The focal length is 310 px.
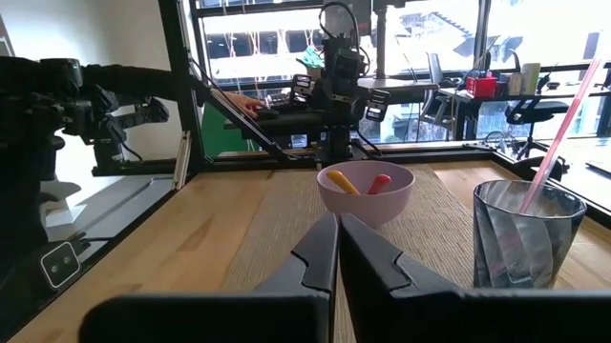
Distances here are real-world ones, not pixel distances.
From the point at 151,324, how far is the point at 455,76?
3.316 meters

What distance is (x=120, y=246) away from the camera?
18.33 inches

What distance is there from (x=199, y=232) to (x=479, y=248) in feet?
1.286

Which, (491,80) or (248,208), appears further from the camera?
(491,80)

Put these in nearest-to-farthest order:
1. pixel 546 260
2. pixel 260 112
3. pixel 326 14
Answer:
pixel 546 260, pixel 326 14, pixel 260 112

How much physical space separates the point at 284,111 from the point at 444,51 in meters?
2.471

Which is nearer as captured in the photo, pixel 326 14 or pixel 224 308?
pixel 224 308

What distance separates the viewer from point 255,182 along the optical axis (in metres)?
0.685

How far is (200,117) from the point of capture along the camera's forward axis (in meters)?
0.731

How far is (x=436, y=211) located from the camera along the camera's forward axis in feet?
1.673

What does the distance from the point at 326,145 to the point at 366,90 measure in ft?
0.799

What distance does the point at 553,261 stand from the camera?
27.4 centimetres

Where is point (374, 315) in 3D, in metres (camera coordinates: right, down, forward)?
(0.014, 0.032, 0.068)

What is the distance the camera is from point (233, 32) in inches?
120.29

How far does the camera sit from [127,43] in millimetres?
2776

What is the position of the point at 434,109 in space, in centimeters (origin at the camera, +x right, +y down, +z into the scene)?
(107.3, -54.3, 263.0)

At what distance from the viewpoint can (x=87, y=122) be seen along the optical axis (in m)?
0.712

